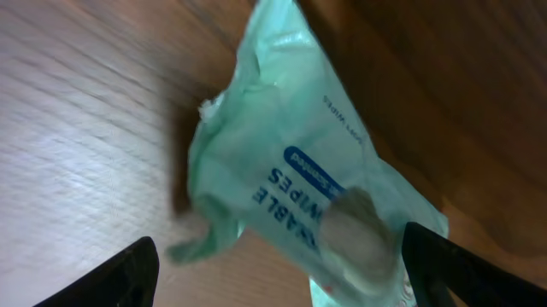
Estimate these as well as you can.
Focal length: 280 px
(1) camera to the point at (x=147, y=163) distance pls
Round it.
Solution: 10 centimeters
(2) camera to the point at (x=166, y=83) distance pls
Round it.
Solution: 9 centimeters
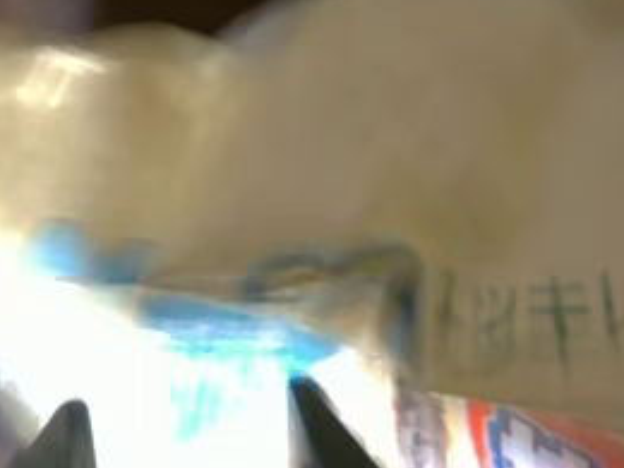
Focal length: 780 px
(3) camera to the point at (x=85, y=3) distance pls
Round it.
Solution: 12 centimeters
(4) camera to the point at (x=94, y=114) distance pls
Round it.
Solution: 12 centimeters
